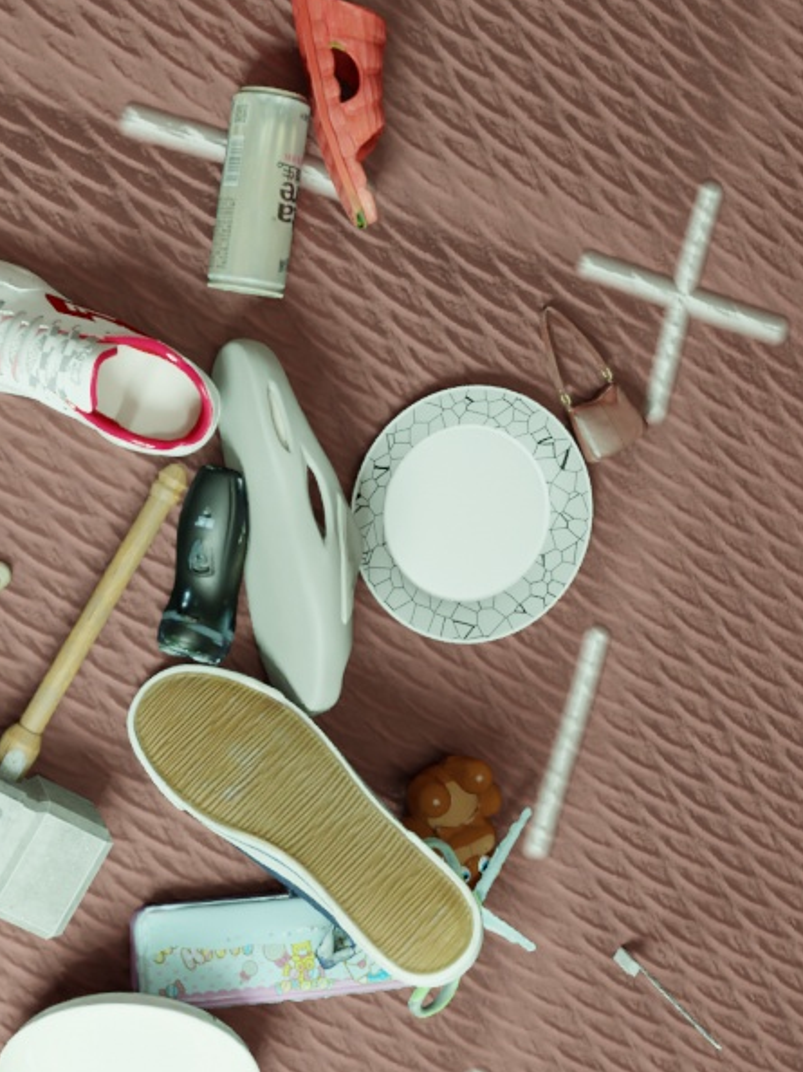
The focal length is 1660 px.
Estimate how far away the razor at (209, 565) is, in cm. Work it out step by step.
Edges: (227, 468), (190, 661)
Physical span parallel to the image plane ≈ 13.5 cm
Span in pixels = √((227 - 190)² + (661 - 468)²) = 197 px
Depth = focal length · physical span / span in pixels = 1660 · 13.5 / 197 = 113.8 cm
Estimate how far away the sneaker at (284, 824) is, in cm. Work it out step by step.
Edges: (143, 684), (481, 947)
Physical span parallel to the image plane ≈ 29.7 cm
Span in pixels = √((481 - 143)² + (947 - 684)²) = 428 px
Depth = focal length · physical span / span in pixels = 1660 · 29.7 / 428 = 115.2 cm
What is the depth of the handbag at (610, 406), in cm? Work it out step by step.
Edges: (546, 303), (620, 452)
Physical span parallel to the image plane ≈ 12.3 cm
Span in pixels = √((620 - 546)² + (452 - 303)²) = 166 px
Depth = focal length · physical span / span in pixels = 1660 · 12.3 / 166 = 123.0 cm
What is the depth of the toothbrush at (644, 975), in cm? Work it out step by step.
Edges: (616, 949), (719, 1051)
Physical span parallel to the image plane ≈ 10.7 cm
Span in pixels = √((719 - 616)² + (1051 - 949)²) = 145 px
Depth = focal length · physical span / span in pixels = 1660 · 10.7 / 145 = 122.5 cm
